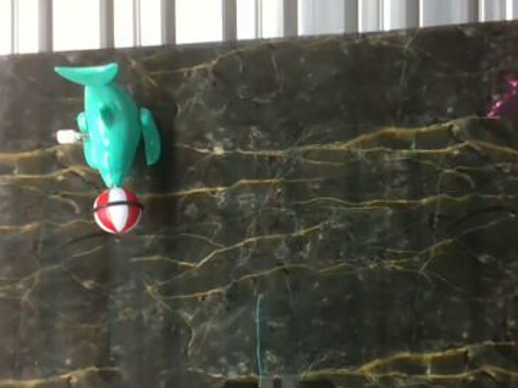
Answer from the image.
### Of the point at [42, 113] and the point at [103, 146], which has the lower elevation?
the point at [42, 113]

